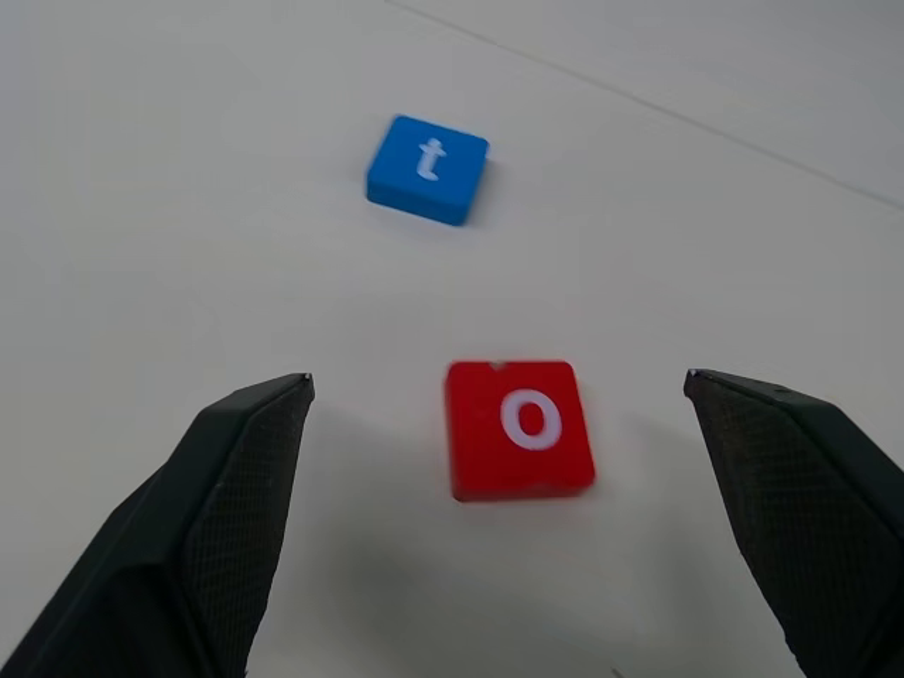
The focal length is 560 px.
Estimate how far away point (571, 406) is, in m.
0.131
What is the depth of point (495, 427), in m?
0.126
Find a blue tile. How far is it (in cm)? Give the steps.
Position in the image: (425, 173)
Opposite edges: (377, 155), (477, 184)
Span in the image = sqrt((477 - 377)^2 + (184 - 155)^2) = 104 px
Physical span: about 3.2 cm
Distance = focal length * physical span / span in the image = 560 * 3.2 / 104 = 17.2 cm
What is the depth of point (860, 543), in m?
0.061
